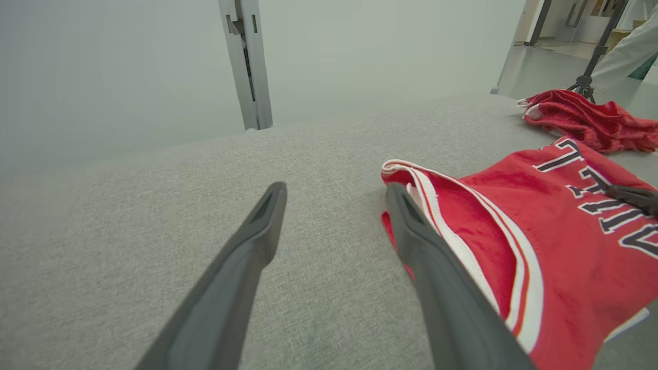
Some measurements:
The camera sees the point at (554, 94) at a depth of 0.36m.
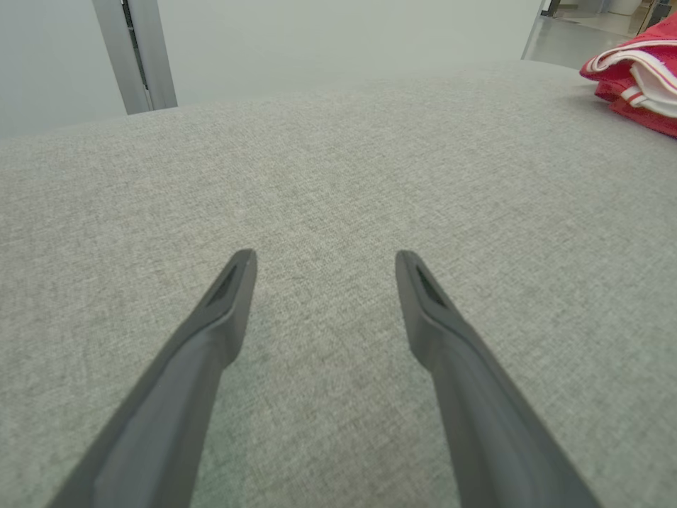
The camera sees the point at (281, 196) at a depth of 0.16m.
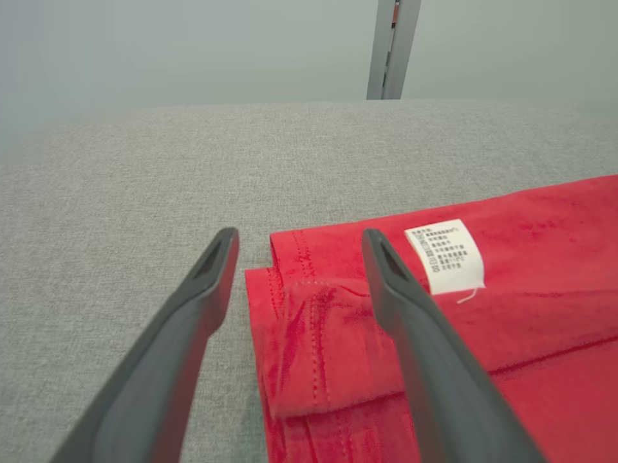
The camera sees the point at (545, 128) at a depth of 0.31m.
